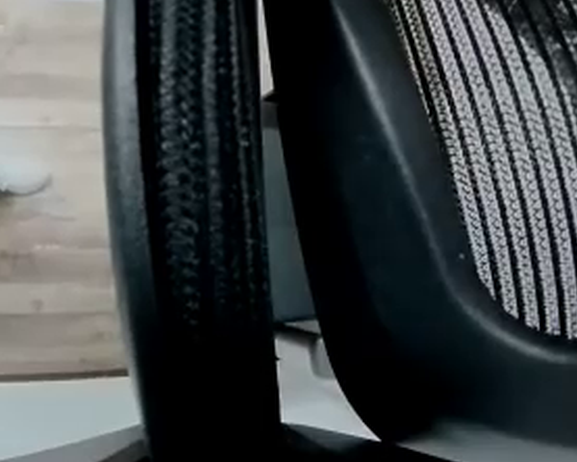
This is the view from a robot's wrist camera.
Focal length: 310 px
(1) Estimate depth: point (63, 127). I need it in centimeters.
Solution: 78.2 centimeters
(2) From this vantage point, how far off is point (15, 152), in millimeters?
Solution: 703 millimeters
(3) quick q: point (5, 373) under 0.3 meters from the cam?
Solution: no
